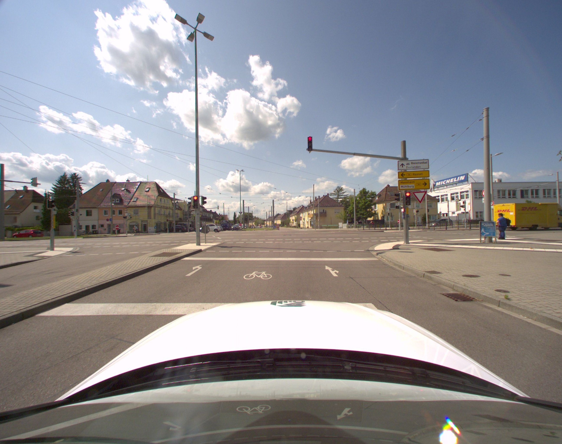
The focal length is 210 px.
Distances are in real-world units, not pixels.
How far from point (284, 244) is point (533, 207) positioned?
87.9ft

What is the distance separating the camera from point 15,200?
49.8m

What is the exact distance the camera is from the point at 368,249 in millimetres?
11174

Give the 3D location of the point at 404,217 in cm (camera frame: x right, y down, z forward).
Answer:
(2773, -82, 4883)

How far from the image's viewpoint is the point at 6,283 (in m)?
5.72

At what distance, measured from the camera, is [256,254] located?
9674 millimetres

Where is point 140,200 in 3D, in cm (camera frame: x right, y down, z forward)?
(-3407, -472, 4948)

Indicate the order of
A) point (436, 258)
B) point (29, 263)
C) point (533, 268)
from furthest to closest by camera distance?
1. point (29, 263)
2. point (436, 258)
3. point (533, 268)

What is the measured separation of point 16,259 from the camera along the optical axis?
9.90 m

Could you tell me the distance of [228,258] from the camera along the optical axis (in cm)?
874

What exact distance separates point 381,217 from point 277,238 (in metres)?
40.0

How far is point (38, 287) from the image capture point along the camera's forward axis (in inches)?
183

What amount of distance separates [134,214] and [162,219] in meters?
5.85

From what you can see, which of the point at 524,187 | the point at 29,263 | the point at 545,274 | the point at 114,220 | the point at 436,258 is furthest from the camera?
the point at 524,187

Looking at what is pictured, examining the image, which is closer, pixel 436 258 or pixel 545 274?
pixel 545 274

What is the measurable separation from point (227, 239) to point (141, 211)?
41.6 m

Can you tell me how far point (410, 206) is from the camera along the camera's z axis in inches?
1913

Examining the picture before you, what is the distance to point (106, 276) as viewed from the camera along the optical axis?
5405mm

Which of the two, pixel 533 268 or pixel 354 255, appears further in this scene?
pixel 354 255

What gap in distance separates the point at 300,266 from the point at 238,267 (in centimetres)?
209

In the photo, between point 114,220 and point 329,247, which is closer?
point 329,247

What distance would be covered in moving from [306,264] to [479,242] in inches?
477

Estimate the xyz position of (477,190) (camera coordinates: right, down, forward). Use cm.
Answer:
(4627, -714, 5058)
